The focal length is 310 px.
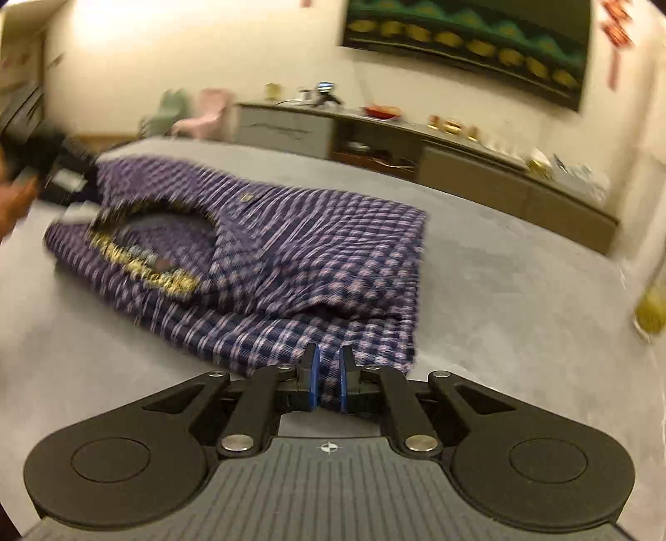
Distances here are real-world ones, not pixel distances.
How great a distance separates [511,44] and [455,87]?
0.46 meters

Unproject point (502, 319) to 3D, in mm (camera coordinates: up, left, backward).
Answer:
(-36, -160, -262)

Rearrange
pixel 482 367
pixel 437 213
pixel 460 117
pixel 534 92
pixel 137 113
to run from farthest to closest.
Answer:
pixel 137 113
pixel 460 117
pixel 534 92
pixel 437 213
pixel 482 367

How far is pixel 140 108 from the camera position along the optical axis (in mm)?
2276

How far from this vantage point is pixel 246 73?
1834mm

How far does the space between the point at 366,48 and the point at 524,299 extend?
1.78 m

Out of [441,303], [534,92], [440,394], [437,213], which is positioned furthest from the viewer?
[534,92]

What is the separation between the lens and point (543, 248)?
0.41 meters

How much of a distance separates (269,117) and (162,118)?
44.41 inches

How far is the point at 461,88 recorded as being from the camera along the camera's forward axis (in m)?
1.44

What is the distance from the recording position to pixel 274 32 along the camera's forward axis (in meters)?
1.60

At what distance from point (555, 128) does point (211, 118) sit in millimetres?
2358

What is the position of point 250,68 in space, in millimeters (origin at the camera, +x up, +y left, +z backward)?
(1532, 589, -1805)

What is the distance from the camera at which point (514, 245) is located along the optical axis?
396mm

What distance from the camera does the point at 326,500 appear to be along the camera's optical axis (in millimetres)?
44

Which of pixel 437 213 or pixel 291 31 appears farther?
pixel 291 31

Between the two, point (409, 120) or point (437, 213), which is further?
point (409, 120)

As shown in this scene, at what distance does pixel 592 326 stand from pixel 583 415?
146 mm

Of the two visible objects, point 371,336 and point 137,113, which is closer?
point 371,336

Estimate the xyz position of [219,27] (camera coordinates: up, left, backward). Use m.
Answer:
(1.932, 0.860, -1.659)

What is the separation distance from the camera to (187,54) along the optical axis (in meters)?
1.85

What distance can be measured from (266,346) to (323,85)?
1798 mm

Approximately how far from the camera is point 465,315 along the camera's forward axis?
10.28 inches
